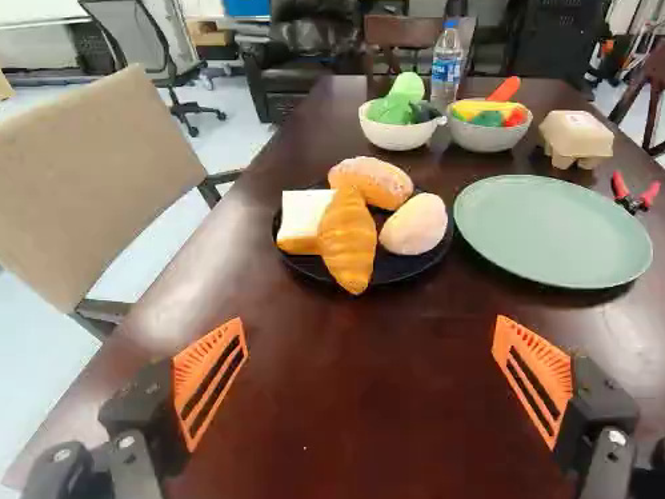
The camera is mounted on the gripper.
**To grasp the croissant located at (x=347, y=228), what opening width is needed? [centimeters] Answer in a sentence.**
That'd be about 6.4 cm.

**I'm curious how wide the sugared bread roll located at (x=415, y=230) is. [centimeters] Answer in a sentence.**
It's about 6.6 cm across.

